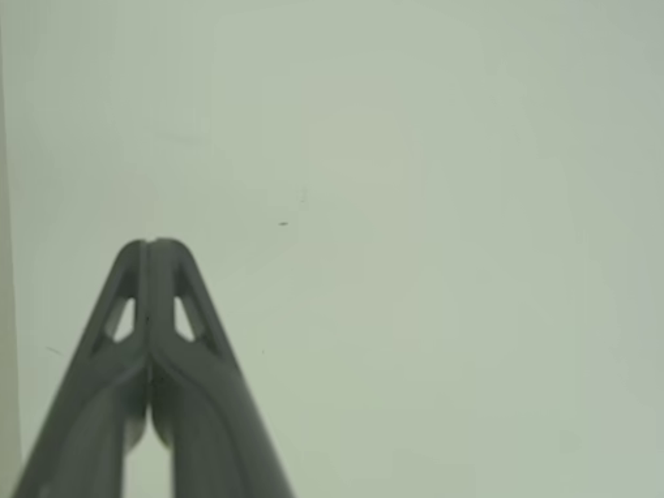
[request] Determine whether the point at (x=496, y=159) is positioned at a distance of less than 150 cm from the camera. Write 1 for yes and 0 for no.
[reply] 1
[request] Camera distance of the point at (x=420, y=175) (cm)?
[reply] Its depth is about 65.4 cm.
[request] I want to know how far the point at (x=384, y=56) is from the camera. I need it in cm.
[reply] The point at (x=384, y=56) sits about 59.2 cm away.
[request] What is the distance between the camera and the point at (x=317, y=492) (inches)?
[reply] 32.5 in.
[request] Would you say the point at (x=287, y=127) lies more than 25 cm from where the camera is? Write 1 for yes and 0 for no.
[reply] 1
